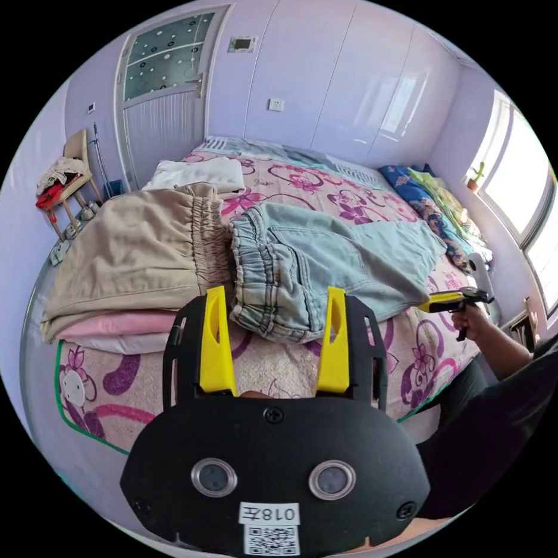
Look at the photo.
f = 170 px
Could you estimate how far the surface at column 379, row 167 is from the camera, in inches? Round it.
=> 49 inches
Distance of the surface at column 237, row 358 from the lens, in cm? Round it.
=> 20 centimetres
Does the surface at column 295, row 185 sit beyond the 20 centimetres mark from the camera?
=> Yes
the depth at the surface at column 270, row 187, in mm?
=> 533 millimetres
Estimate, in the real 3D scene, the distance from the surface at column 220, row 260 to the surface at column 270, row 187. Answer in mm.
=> 422 millimetres
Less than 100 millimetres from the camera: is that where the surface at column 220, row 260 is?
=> No
